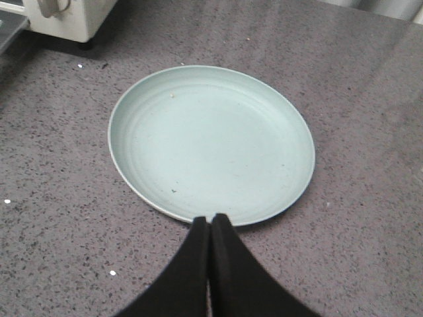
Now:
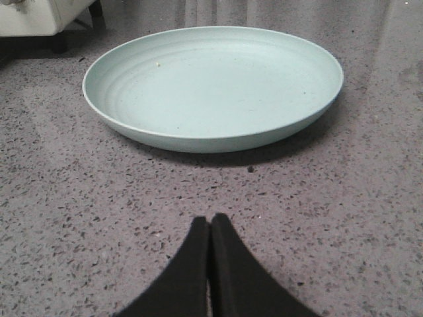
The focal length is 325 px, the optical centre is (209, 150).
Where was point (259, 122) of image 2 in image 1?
[239, 191]
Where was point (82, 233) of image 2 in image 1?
[96, 273]
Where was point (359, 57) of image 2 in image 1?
[341, 127]
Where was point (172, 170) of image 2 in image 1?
[165, 226]
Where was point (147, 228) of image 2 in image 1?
[140, 278]
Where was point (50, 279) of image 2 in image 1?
[74, 308]
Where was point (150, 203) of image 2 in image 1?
[145, 256]
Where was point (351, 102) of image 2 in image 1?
[315, 183]
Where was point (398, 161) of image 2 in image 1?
[326, 254]
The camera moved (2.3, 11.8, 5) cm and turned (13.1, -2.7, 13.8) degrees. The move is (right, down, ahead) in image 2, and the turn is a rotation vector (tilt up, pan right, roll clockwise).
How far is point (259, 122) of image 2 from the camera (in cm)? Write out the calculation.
Match in image 1: (239, 191)
Lens distortion: small
Without the rotation = (239, 191) rotated by (-13.1, 2.7, -13.8) degrees = (275, 259)
Parallax in y = 259 - 122 = 137 px
Pixels from centre = 259 - 150 = 109 px
Depth = (focal length * move down - pixels from centre * move ahead) / parallax = (325 * 11.8 - 109 * 5) / 137 = (3835 - 545) / 137 = 3290 / 137 = 24.0 cm
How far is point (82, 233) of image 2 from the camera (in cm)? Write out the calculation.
Match in image 1: (96, 273)
Lens distortion: small
Without the rotation = (96, 273) rotated by (-13.1, 2.7, -13.8) degrees = (145, 391)
Parallax in y = 391 - 233 = 158 px
Pixels from centre = 391 - 150 = 241 px
Depth = (focal length * move down - pixels from centre * move ahead) / parallax = (325 * 11.8 - 241 * 5) / 158 = (3835 - 1205) / 158 = 2630 / 158 = 16.6 cm
